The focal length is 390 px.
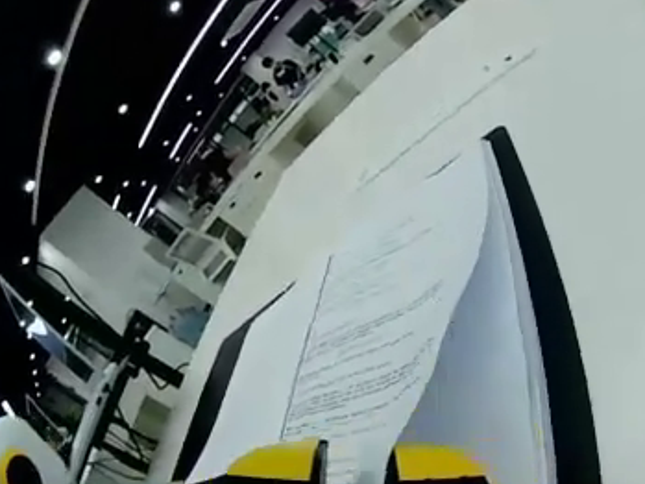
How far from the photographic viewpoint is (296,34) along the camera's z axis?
17.036 ft

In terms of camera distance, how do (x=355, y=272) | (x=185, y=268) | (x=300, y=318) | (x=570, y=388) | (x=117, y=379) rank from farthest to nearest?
(x=185, y=268)
(x=117, y=379)
(x=300, y=318)
(x=355, y=272)
(x=570, y=388)

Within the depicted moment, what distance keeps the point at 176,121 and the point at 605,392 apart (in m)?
6.15

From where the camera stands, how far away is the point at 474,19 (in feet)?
1.97

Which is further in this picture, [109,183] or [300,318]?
[109,183]

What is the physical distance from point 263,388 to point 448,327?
0.689 feet

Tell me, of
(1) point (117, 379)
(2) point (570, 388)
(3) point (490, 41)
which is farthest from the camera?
(1) point (117, 379)

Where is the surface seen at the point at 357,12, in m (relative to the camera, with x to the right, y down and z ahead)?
(0.354, -2.595, 3.836)

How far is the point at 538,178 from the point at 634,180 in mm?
69

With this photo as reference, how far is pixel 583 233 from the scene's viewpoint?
0.519 feet

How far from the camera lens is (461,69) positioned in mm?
465

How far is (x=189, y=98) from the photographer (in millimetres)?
5468

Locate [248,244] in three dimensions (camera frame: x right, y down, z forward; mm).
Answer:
(-178, 5, 934)

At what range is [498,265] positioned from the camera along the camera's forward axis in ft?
0.61

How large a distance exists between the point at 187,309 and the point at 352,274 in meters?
4.20

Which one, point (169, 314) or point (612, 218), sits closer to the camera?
point (612, 218)

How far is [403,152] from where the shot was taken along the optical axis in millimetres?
440

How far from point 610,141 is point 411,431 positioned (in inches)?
7.55

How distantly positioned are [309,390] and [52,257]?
15.953ft

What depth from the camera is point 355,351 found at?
0.803 ft

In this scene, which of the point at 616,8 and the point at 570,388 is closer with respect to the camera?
the point at 570,388

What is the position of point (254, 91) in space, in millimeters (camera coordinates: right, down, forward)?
(-1049, -2293, 5576)

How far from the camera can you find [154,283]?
14.092ft
